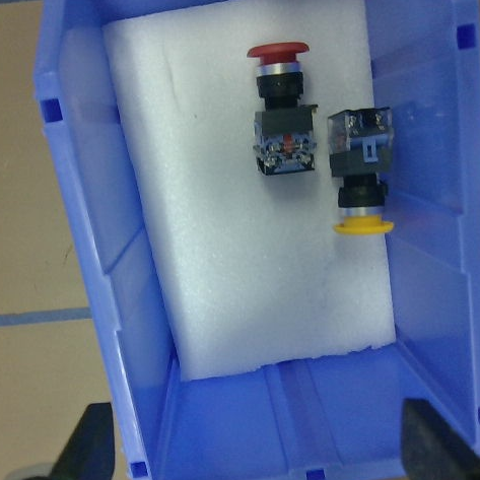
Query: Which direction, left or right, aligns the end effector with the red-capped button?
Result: right
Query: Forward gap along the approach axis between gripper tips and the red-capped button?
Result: 138 mm
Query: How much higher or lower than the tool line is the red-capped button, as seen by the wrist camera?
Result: up 157 mm
